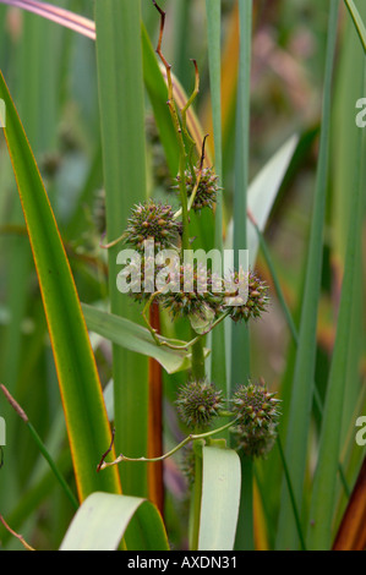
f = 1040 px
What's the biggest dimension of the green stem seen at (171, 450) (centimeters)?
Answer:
5.6
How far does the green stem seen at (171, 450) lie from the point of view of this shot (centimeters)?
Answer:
39.9
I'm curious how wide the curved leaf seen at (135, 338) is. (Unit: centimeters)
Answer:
1.1
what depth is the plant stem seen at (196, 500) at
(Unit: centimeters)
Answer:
43.7
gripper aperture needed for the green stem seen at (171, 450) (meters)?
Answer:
0.002
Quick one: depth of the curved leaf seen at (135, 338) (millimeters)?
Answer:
435
